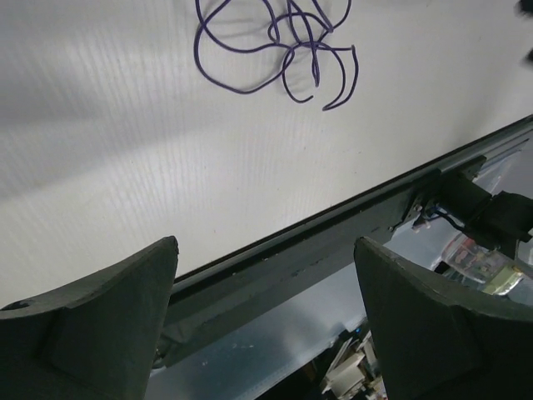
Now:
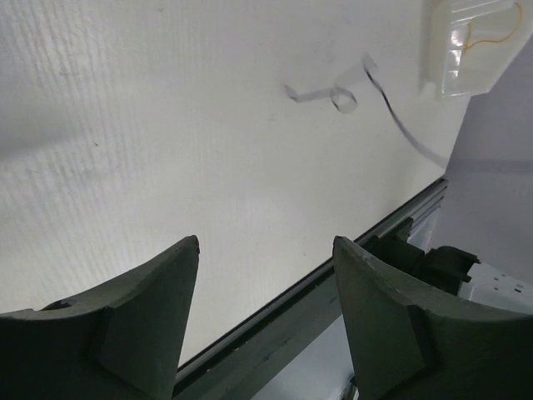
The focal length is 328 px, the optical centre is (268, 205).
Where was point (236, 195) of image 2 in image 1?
[291, 80]
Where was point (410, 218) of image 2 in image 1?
[483, 156]
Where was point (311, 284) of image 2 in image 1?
[356, 208]
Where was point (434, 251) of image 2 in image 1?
[504, 194]
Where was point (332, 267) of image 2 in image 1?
[382, 195]
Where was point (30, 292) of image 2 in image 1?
[40, 150]
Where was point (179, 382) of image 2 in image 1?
[202, 280]
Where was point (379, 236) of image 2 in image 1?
[442, 170]
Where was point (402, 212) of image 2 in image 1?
[476, 147]
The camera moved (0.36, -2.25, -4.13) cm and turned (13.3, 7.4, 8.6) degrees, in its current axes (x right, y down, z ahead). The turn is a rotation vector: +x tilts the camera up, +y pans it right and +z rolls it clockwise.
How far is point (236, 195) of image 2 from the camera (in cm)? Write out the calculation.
In image 1: (291, 80)
Lens distortion: small
Without the rotation = (291, 80) rotated by (-13.3, -7.4, -8.6) degrees = (236, 162)
Disparity in y = 162 − 195 = -33 px
Pixels from centre = 162 − 205 = -43 px
Depth = (focal length × move down − pixels from centre × move ahead) / disparity = (328 × (-2.25) − (-43) × (-4.13)) / (-33) = (-738 − 177.59) / (-33) = -915.59 / (-33) = 27.7 cm
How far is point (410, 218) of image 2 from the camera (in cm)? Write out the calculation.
In image 1: (483, 156)
Lens distortion: small
Without the rotation = (483, 156) rotated by (-13.3, -7.4, -8.6) degrees = (421, 207)
Disparity in x = 421 − 410 = 11 px
Pixels from centre = 421 − 268 = 153 px
Depth = (focal length × move right − pixels from centre × move ahead) / disparity = (328 × 0.36 − 153 × (-4.13)) / 11 = (118.08 − (-631.89)) / 11 = 749.97 / 11 = 68.2 cm
